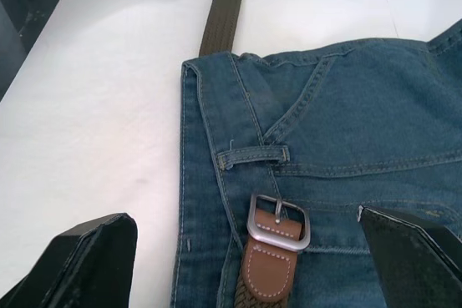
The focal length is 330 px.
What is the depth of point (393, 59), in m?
0.32
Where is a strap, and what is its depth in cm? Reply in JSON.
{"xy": [219, 32], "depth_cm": 33.3}
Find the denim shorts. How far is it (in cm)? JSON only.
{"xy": [378, 123], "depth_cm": 28.0}
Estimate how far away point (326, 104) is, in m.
0.28
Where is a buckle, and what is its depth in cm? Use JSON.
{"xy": [269, 238], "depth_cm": 18.4}
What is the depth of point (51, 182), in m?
0.24
